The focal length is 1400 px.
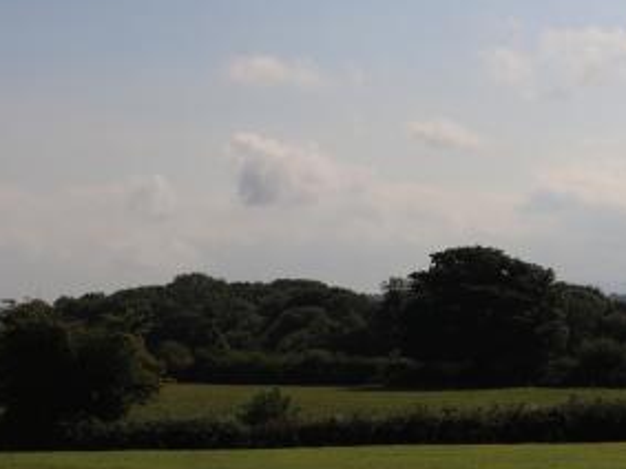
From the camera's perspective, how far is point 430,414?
6234cm

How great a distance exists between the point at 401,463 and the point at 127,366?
72.7 ft

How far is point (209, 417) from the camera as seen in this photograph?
60.3 metres

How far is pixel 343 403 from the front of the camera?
76606 mm

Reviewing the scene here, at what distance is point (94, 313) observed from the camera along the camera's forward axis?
68.9 meters

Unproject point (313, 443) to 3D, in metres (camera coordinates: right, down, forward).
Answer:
(-0.01, 8.78, 60.43)

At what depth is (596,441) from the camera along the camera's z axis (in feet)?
202

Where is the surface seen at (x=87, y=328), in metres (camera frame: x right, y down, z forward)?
(-10.08, 4.17, 63.29)

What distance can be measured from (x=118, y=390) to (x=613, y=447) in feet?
71.2

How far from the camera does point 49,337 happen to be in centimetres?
6192

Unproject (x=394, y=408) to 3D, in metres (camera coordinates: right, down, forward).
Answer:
(3.76, 7.95, 65.79)

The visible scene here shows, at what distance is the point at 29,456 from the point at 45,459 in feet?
8.14

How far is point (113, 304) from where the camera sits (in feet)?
263

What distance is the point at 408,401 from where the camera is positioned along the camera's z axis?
7625 cm

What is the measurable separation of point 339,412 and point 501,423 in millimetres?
7469

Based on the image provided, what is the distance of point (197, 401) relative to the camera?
8113 cm
